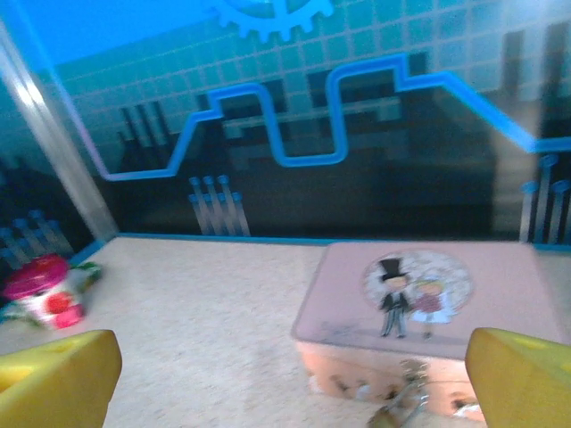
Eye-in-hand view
From the tips of the fingers, how far is it to the pink tin @ (387, 305) in centimeters? A rough figure will do. Spell it out.
thirty centimetres
